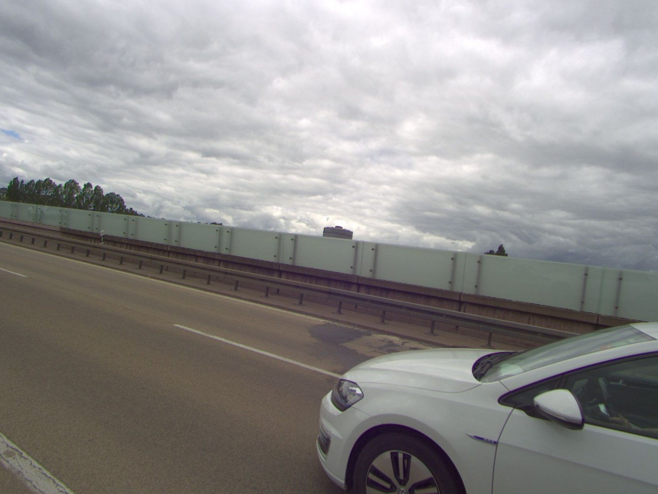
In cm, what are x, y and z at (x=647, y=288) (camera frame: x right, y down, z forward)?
(665, 83, 824)

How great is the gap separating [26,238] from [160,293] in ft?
60.6

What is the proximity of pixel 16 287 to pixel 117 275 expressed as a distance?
4812 mm

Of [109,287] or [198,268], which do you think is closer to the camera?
[109,287]

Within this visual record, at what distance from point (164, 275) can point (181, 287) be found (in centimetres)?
275

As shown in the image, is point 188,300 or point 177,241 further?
point 177,241

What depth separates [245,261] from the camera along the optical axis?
47.3ft

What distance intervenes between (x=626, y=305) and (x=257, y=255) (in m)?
10.6

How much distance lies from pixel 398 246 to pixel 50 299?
8146mm

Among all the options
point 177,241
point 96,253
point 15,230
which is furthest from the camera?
point 15,230

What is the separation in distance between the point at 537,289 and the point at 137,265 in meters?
15.7

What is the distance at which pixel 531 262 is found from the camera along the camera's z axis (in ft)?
31.1

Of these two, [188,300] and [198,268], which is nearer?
[188,300]

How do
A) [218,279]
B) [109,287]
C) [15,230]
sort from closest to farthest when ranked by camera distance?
[109,287]
[218,279]
[15,230]

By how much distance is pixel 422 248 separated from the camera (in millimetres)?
10918

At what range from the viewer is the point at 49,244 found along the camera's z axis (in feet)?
73.5

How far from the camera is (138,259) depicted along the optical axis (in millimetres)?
15726

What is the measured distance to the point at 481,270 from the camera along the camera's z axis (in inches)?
397

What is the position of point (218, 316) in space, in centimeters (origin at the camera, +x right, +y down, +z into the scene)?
(-233, 142, 866)

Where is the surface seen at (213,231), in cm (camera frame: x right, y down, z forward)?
(-438, -54, 1558)

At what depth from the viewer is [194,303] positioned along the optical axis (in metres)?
10.0

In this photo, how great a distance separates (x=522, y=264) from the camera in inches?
376

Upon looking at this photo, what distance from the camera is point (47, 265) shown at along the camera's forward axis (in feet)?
45.2
